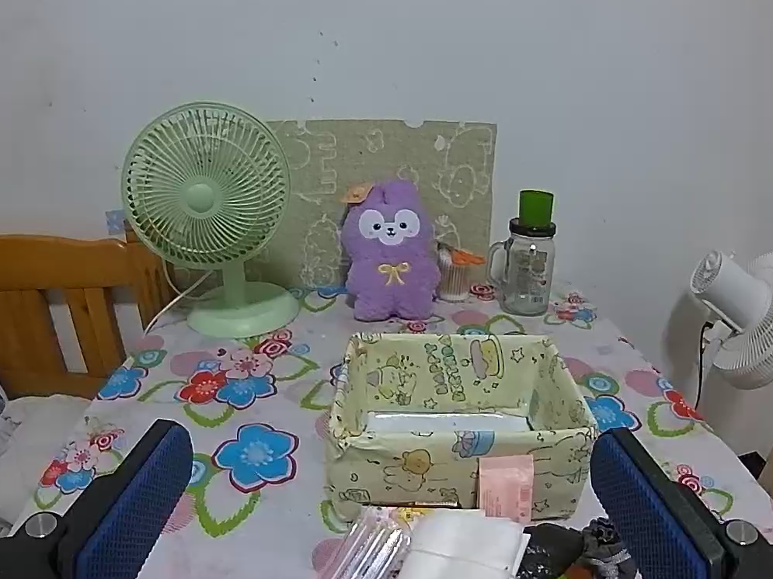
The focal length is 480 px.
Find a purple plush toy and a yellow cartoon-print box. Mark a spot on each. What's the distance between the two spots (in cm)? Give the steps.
Purple plush toy: pixel (386, 233), depth ≈ 69.1 cm
Yellow cartoon-print box: pixel (421, 404), depth ≈ 46.0 cm
Difference in the image plane ≈ 19.7 cm
Depth difference = 69.1 − 46.0 = 23.1 cm
Total distance = √(difference in the image plane² + depth difference²) = √(19.7² + 23.1²) = 30.4 cm
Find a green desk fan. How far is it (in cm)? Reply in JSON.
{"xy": [205, 173], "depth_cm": 51.2}
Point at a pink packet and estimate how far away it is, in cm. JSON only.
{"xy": [507, 478], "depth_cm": 30.5}
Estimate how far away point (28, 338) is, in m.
0.765
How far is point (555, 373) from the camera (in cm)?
39.4
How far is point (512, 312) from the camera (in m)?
0.716
